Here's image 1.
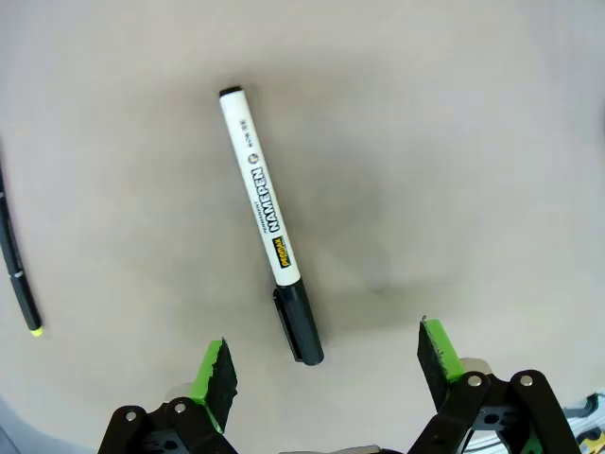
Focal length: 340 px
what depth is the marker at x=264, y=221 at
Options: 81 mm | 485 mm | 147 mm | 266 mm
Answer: 147 mm
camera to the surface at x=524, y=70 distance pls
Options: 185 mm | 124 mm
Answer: 124 mm
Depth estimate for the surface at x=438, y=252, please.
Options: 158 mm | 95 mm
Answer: 158 mm
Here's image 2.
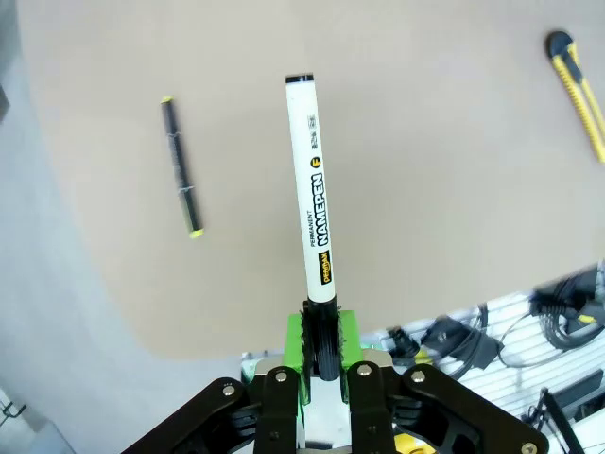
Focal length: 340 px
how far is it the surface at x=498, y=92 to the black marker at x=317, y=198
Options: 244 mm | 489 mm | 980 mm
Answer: 244 mm
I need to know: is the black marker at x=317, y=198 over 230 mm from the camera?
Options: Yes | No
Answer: No
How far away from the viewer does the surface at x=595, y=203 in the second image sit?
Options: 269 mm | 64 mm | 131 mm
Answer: 269 mm
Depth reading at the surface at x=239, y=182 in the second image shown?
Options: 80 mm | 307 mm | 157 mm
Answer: 307 mm
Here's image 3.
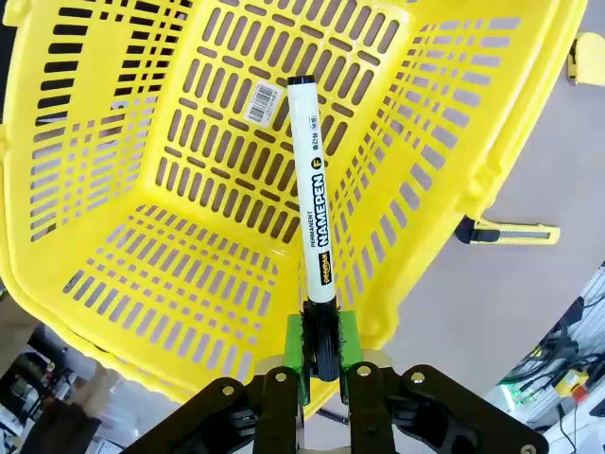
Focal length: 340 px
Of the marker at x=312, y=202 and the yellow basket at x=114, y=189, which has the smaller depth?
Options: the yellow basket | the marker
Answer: the marker
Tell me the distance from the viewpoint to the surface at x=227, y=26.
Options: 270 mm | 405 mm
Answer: 270 mm
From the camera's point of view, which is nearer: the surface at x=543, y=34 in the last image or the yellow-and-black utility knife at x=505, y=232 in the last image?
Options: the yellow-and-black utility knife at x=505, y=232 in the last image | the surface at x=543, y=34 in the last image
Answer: the surface at x=543, y=34 in the last image
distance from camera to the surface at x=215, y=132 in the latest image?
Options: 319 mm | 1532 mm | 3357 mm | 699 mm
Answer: 319 mm
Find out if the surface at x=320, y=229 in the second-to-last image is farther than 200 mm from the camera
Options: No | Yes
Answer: No
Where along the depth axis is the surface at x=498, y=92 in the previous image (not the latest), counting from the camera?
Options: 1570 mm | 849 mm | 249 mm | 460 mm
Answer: 249 mm
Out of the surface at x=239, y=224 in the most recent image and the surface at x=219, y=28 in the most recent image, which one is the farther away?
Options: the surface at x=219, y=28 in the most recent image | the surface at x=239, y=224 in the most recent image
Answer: the surface at x=239, y=224 in the most recent image
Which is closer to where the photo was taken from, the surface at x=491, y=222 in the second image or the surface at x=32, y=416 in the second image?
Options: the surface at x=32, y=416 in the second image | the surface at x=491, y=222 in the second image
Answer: the surface at x=491, y=222 in the second image
